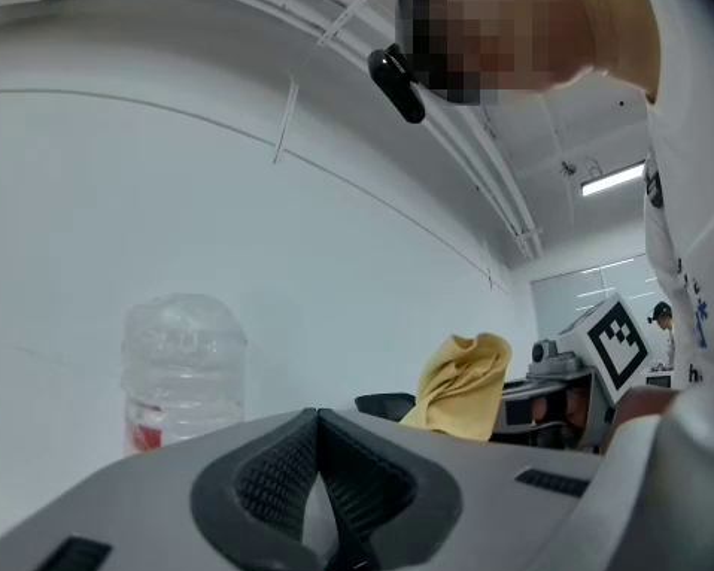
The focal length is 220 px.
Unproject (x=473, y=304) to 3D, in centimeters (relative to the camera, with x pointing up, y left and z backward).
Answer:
(-15.7, -101.0, -190.0)

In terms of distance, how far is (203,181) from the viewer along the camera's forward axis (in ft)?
2.011

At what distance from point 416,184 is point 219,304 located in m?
1.690

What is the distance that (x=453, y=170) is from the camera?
2022 mm

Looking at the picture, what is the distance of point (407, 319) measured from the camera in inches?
46.29

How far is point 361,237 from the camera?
1.071 meters

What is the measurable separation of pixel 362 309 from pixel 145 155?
1.008 metres

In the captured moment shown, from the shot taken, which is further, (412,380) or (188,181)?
(412,380)

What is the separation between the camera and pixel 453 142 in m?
1.459

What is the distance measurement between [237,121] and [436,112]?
1.186 meters

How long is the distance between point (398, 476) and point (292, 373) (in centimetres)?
70.6

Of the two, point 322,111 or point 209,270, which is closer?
point 209,270

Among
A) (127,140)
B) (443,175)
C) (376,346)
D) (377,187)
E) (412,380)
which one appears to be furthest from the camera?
(443,175)

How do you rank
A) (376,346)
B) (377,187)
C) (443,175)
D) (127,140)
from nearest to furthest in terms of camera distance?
(127,140), (376,346), (377,187), (443,175)

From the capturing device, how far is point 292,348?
70.6 centimetres

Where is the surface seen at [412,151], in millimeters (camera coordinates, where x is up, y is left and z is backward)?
(1128, -493, -1785)

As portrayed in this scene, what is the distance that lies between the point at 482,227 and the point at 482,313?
51.12 inches

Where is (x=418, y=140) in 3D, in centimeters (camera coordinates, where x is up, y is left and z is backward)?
(120.2, -54.2, -173.8)

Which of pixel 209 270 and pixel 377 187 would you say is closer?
pixel 209 270

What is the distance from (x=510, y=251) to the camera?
3.463 metres

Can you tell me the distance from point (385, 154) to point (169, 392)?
5.629 feet

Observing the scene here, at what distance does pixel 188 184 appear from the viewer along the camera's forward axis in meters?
0.576

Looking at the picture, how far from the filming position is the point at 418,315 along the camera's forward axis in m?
1.252
